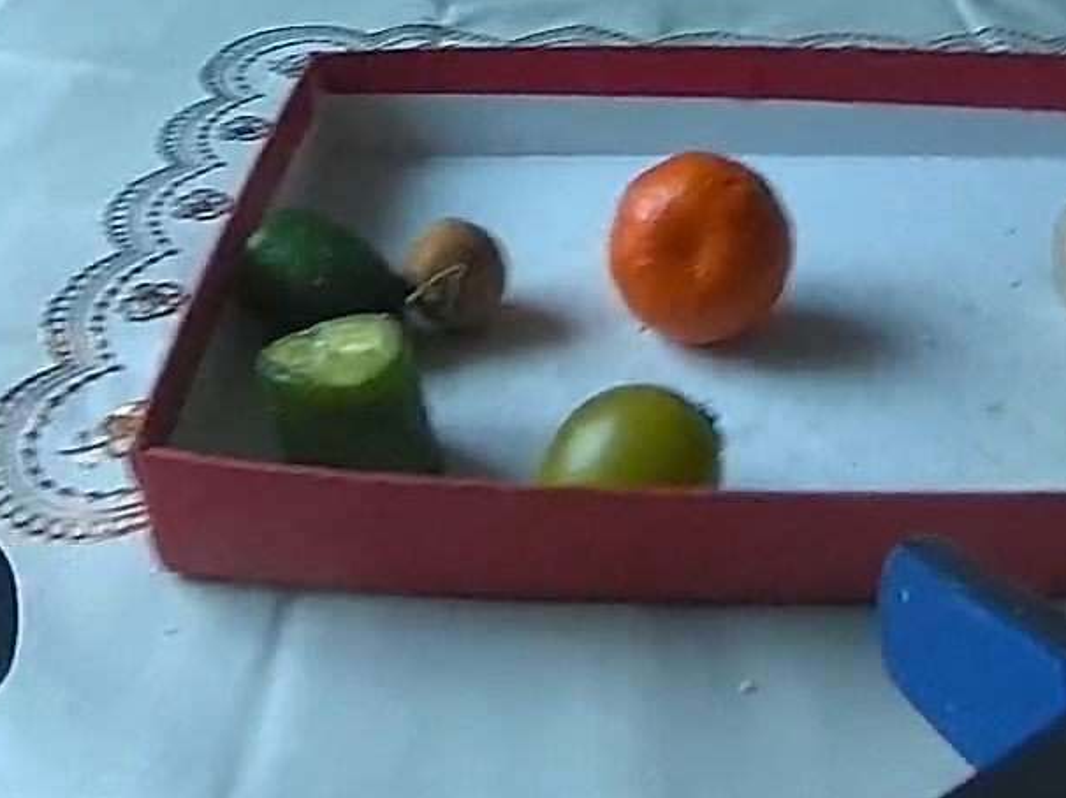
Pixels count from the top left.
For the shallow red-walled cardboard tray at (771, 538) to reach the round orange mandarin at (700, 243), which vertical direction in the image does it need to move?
up

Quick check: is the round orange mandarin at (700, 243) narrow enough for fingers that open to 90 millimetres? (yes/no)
yes

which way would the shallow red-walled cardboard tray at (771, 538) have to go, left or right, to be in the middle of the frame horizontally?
left

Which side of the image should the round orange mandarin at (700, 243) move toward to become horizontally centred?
left

